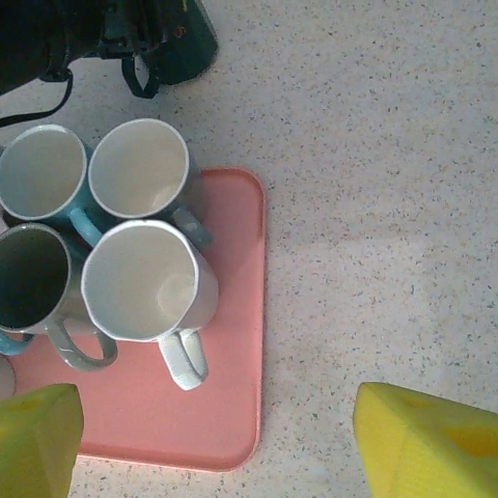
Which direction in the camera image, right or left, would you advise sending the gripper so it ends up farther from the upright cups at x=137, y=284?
right
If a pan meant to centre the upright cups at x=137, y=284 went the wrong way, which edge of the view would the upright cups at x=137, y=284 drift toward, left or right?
left
